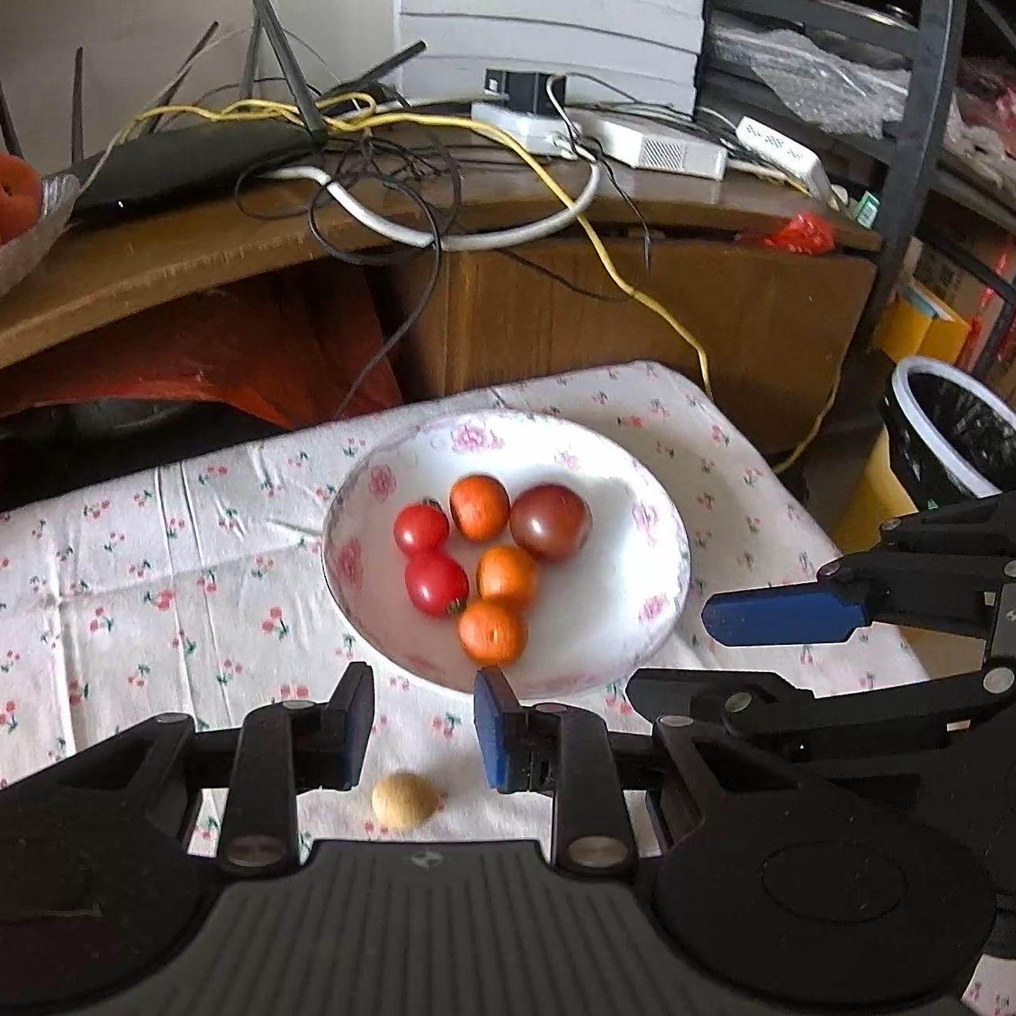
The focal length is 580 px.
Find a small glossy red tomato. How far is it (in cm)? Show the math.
Position in the image: (436, 584)
Opposite edges: (436, 551), (436, 616)
Apparent size = 616 − 551 = 65 px
Physical size ≈ 3.1 cm
Distance = focal length × physical size ÷ apparent size = 580 × 3.1 ÷ 65 = 27.7 cm
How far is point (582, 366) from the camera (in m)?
0.41
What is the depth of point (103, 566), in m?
0.30
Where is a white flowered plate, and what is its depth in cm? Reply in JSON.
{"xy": [606, 608], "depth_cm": 28.2}
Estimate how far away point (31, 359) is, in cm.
34.7
